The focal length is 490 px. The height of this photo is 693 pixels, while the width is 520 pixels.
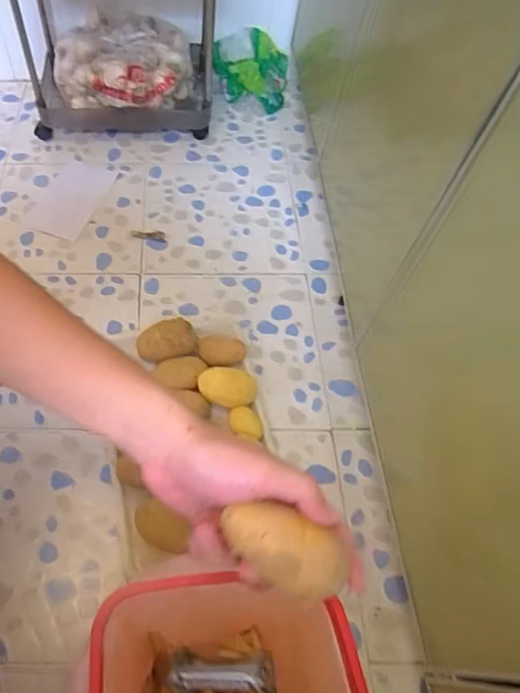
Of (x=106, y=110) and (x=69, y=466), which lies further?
(x=106, y=110)

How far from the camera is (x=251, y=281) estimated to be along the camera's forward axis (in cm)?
90.2

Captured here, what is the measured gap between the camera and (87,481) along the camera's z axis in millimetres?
667

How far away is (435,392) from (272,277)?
331mm

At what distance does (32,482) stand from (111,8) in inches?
38.99

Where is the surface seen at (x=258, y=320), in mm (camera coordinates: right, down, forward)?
(-18, -45, 865)

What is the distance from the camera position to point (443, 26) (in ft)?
3.820

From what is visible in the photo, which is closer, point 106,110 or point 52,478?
point 52,478

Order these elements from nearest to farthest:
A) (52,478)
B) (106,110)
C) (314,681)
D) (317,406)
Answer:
(314,681) < (52,478) < (317,406) < (106,110)

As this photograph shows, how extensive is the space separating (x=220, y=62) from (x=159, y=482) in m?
1.075

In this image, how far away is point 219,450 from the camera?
0.318m

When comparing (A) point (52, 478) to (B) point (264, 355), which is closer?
(A) point (52, 478)

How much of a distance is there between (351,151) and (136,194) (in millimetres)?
488

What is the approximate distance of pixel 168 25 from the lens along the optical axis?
106.4 centimetres

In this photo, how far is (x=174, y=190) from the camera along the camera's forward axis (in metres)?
1.001

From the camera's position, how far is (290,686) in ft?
1.521

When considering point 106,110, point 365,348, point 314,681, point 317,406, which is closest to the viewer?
point 314,681

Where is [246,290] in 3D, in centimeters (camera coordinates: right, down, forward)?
(-4.0, -10.2, 89.4)

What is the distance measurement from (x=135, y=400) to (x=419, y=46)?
1.134 metres

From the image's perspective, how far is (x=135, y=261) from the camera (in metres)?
0.885

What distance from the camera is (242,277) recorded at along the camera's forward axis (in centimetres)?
90.3

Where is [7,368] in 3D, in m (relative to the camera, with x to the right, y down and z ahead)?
(-0.186, 0.016, 0.327)

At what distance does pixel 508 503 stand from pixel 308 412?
0.300 metres
